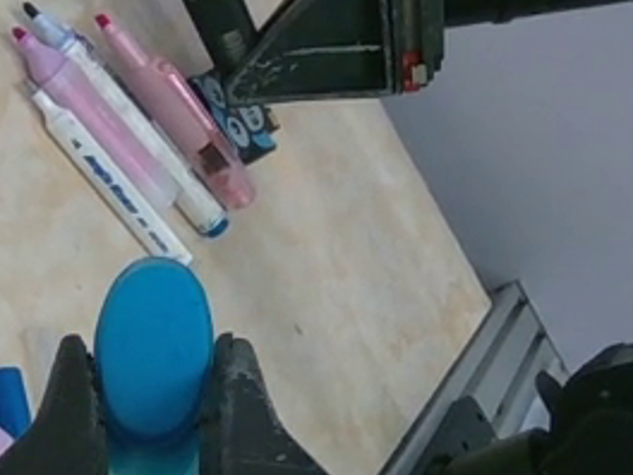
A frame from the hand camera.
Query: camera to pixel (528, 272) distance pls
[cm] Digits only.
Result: 84.9
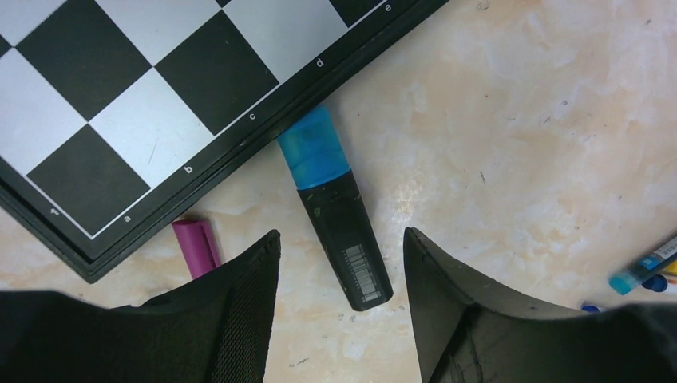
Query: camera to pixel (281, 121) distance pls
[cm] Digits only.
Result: 14.5
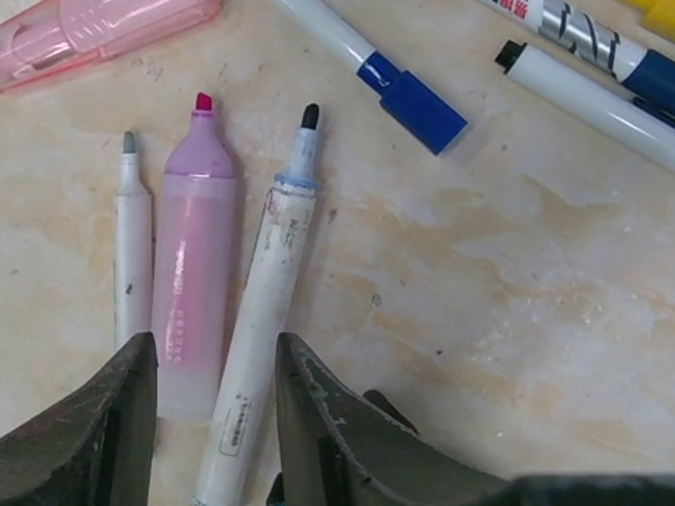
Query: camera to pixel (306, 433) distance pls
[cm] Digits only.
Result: 9.2
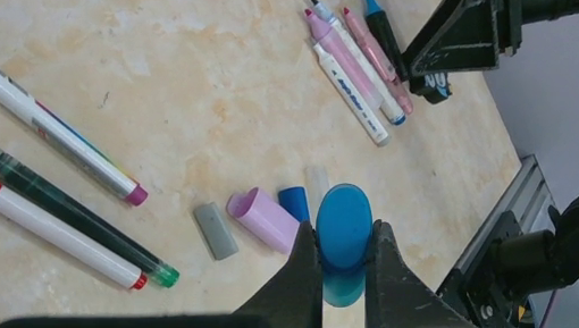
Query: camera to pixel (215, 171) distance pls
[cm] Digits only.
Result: 29.3
